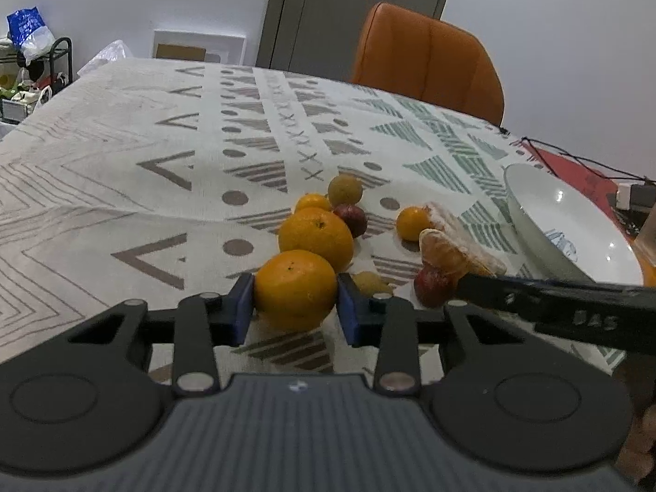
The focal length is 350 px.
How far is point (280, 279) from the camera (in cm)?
13.5
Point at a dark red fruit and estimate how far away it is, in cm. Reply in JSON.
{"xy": [353, 214], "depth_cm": 22.3}
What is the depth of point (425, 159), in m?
0.361
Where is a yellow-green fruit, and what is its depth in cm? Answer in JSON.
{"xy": [345, 189], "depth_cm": 25.0}
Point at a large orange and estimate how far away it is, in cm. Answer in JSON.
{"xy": [317, 231], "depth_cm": 18.2}
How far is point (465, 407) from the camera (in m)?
0.048
